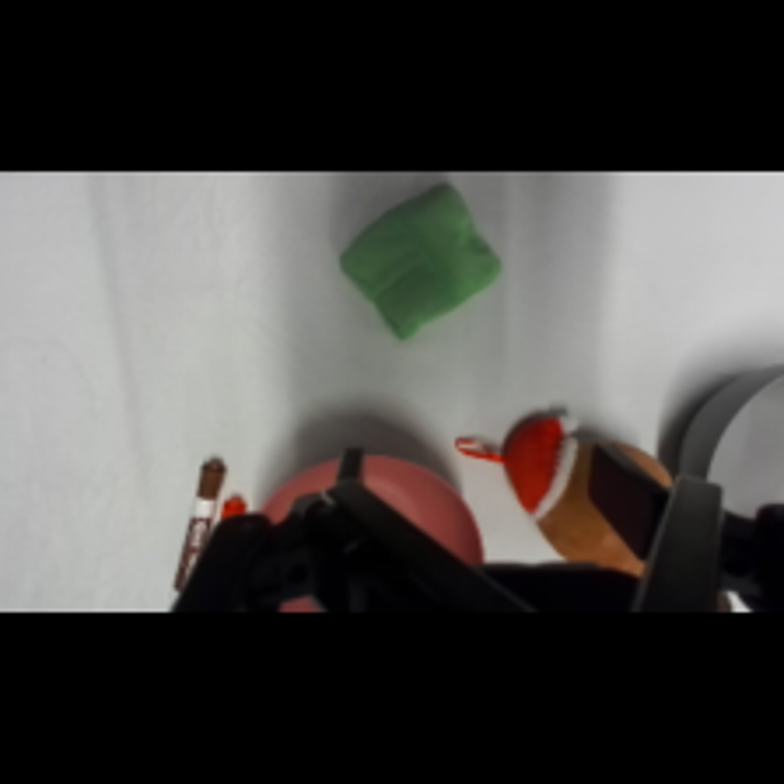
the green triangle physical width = 96 mm
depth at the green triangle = 285 mm
